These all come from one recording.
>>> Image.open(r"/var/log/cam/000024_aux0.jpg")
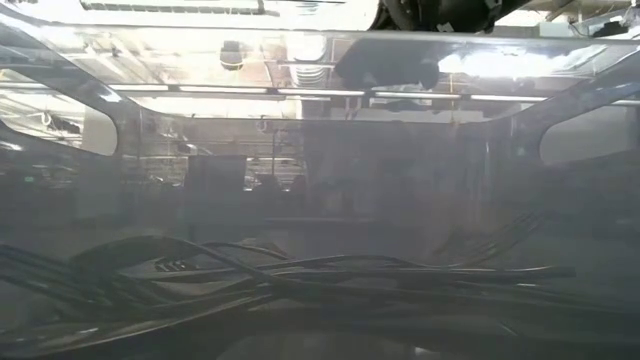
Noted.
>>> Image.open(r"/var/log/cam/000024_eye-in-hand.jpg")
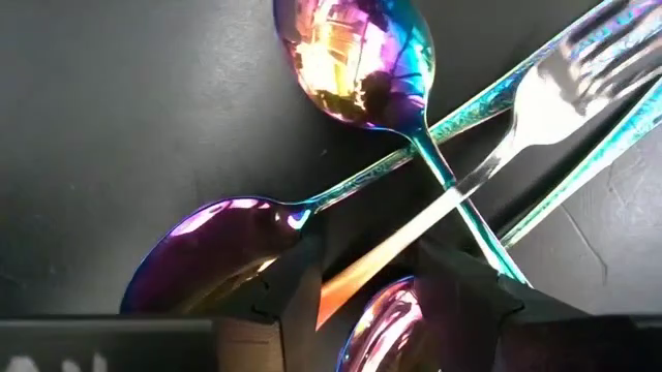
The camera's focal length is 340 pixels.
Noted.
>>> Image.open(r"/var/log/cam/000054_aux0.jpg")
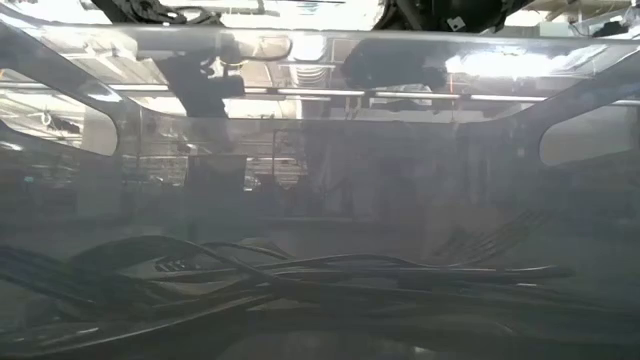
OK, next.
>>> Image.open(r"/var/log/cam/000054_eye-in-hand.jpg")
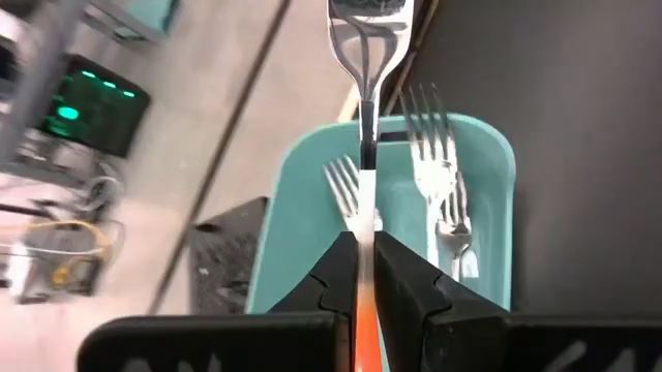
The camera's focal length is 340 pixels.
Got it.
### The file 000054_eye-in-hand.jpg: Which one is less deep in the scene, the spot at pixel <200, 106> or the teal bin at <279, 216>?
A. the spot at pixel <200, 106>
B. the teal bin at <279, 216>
B. the teal bin at <279, 216>

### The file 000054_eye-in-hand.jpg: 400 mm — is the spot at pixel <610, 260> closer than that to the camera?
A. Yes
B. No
A. Yes

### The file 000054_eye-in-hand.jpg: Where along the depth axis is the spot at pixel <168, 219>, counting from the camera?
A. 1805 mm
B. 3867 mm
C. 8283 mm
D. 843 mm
A. 1805 mm

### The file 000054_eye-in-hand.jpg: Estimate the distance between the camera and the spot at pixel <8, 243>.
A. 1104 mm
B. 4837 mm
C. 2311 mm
C. 2311 mm

